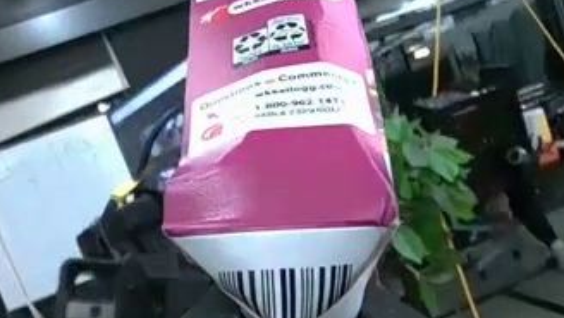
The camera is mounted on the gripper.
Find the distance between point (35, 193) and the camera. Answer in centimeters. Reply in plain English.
It's about 326 cm away.
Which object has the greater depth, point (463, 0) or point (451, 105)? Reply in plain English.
That's point (463, 0).
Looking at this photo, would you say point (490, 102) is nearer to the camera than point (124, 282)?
Nope.
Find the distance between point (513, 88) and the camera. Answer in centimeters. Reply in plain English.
I'd say 243 cm.
